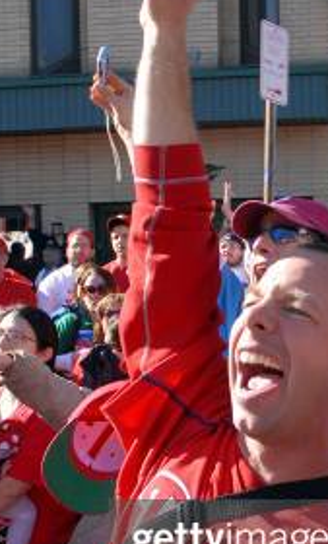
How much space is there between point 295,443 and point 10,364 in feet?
6.12

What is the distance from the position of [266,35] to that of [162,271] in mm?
4755

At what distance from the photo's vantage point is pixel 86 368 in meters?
4.65

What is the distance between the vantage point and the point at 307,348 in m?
1.81

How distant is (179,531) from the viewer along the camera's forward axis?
5.79 ft

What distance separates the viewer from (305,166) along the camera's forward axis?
1484cm

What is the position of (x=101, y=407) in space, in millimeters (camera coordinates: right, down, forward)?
(-111, 240, 2028)

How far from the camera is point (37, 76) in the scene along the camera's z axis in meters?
15.7

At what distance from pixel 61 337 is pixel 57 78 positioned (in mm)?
8951

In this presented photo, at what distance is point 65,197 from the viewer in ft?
51.6

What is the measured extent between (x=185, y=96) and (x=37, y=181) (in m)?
13.9

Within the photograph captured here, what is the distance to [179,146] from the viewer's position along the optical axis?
2047mm

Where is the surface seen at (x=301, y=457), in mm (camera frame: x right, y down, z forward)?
(220, 296, 1800)

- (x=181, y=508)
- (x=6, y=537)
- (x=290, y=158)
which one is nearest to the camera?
(x=181, y=508)

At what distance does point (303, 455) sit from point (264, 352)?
0.18m

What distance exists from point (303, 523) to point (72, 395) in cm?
199

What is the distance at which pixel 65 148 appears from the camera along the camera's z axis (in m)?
15.7

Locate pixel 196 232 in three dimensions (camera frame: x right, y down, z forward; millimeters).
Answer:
(59, -71, 2047)

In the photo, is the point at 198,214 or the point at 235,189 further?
the point at 235,189

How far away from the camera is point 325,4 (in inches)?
585

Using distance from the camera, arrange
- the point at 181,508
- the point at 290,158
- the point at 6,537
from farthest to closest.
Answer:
the point at 290,158, the point at 6,537, the point at 181,508

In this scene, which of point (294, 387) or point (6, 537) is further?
point (6, 537)

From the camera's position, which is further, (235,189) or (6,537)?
(235,189)
